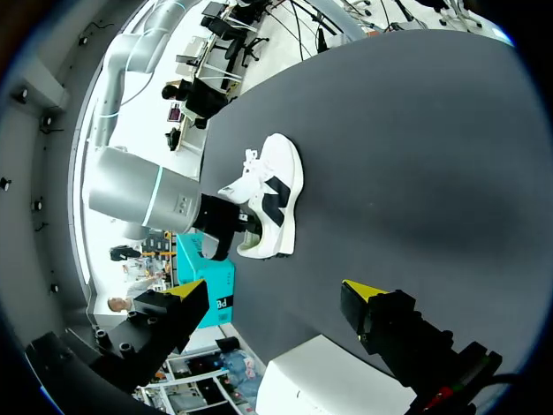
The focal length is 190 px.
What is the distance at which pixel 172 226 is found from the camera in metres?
0.250

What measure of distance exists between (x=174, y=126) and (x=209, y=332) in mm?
3701

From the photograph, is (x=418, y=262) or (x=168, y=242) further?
(x=168, y=242)

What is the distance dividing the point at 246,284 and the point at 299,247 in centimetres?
28.6

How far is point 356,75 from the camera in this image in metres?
0.293

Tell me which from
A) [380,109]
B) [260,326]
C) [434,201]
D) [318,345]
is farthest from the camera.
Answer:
[260,326]

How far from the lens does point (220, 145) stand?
83.5 centimetres

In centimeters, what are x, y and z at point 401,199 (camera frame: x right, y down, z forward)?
(19.3, -1.4, 24.1)

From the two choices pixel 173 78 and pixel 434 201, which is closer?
pixel 434 201

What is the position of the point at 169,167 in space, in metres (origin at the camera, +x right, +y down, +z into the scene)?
(-1.821, -0.697, 2.751)

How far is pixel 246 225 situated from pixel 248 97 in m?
0.571

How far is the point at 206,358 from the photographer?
2.105 meters

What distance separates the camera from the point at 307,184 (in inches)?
15.68

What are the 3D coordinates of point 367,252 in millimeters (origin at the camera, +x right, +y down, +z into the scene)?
(154, 74, 281)

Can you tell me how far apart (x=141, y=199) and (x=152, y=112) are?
331.1 centimetres

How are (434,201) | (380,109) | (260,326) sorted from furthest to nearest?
(260,326) > (380,109) > (434,201)

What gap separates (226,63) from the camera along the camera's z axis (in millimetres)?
2869

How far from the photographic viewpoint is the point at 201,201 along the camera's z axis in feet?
0.950

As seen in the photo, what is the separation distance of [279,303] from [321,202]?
0.287 metres

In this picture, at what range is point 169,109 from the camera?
8.253 ft

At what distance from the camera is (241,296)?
61.1 cm

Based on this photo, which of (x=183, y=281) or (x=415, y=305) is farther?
(x=183, y=281)

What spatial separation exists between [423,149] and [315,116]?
0.249 m
